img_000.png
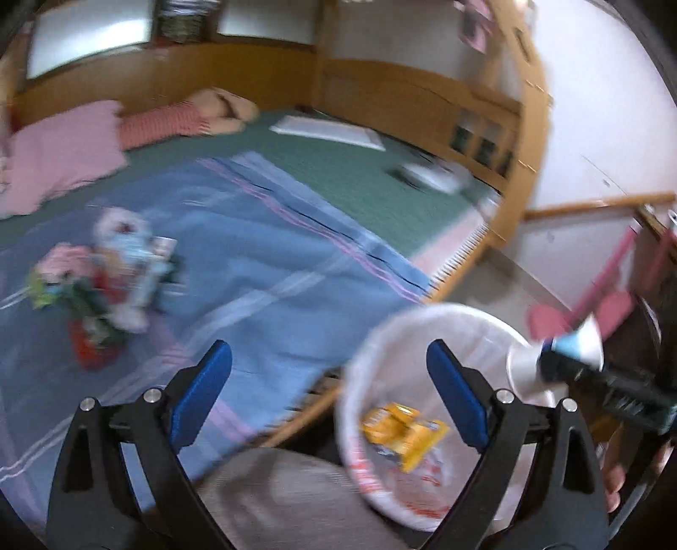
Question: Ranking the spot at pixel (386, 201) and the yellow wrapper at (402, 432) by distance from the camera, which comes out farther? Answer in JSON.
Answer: {"value": "spot at pixel (386, 201)"}

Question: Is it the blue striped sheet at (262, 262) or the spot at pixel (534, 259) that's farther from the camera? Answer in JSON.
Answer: {"value": "spot at pixel (534, 259)"}

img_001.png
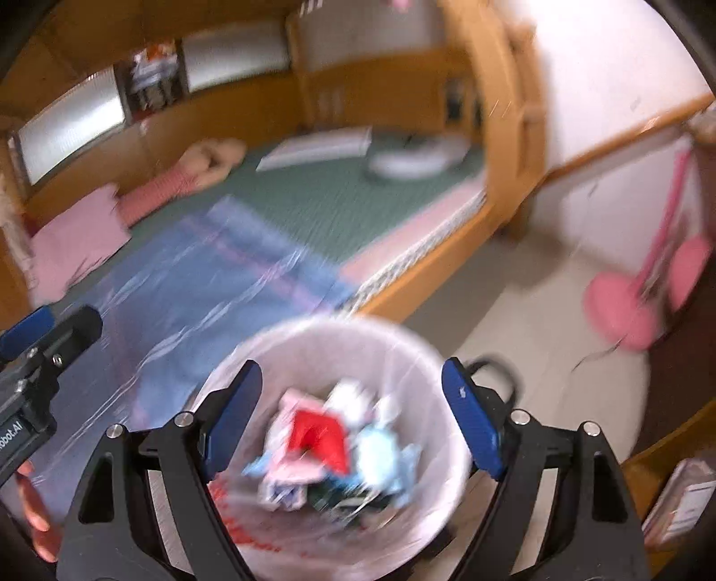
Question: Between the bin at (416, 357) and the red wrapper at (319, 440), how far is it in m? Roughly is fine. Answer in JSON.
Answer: {"value_m": 0.13}

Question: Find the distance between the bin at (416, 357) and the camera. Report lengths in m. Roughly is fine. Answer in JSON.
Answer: {"value_m": 0.25}

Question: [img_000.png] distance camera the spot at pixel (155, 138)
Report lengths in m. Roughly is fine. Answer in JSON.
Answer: {"value_m": 0.79}

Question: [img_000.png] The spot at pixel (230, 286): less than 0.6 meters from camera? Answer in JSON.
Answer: {"value": true}

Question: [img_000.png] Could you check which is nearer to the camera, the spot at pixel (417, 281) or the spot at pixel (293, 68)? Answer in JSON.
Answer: {"value": "spot at pixel (417, 281)"}

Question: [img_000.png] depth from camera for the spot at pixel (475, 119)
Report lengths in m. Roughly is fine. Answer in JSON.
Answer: {"value_m": 0.94}

